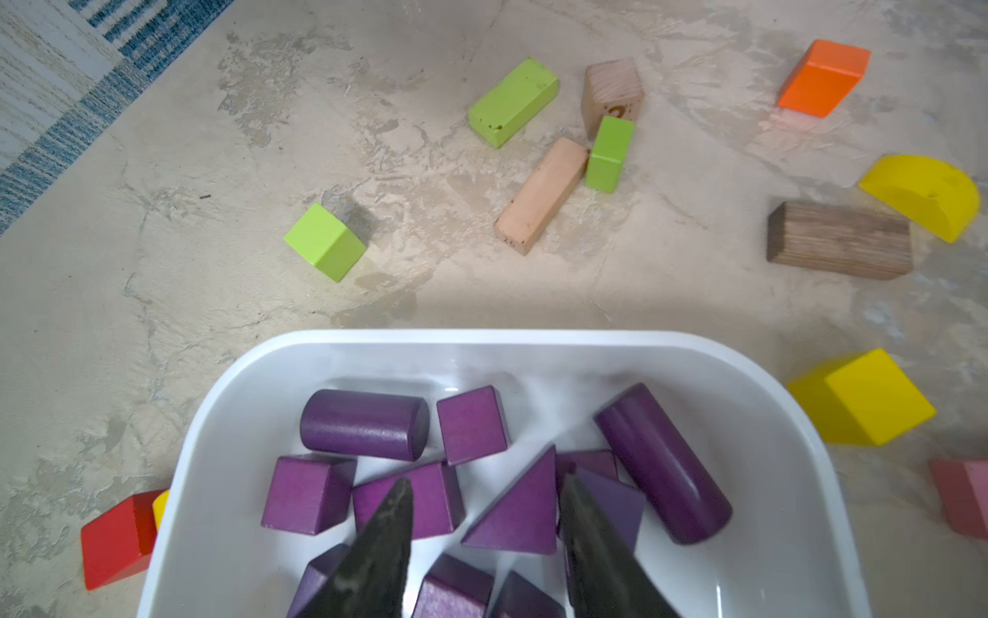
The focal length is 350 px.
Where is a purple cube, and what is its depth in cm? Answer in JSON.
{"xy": [306, 507], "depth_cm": 16.8}
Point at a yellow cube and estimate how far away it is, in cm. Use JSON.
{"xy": [862, 404], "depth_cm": 15.2}
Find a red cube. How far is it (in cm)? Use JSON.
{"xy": [121, 533], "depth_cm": 17.7}
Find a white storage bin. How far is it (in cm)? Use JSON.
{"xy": [777, 565], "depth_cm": 13.1}
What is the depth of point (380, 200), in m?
0.254
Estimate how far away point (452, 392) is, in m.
0.205
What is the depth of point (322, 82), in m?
0.298
